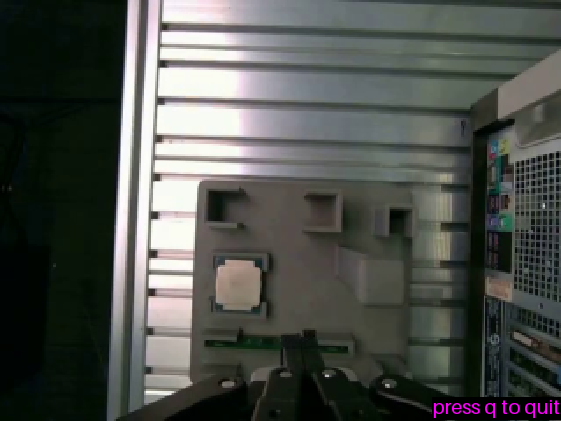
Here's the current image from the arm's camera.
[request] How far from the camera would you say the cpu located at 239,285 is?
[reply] 33.5 cm
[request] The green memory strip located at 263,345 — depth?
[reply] 33.2 cm
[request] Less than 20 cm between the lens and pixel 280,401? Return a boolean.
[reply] True
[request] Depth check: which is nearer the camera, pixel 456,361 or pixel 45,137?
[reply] Pixel 456,361
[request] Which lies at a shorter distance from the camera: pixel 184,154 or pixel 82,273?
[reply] Pixel 184,154
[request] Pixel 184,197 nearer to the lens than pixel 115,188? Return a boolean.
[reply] True
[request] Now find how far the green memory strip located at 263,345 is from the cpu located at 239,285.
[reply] 6.1 cm
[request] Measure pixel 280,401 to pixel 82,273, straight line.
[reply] 130.0 cm
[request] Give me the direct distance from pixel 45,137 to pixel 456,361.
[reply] 138.5 cm
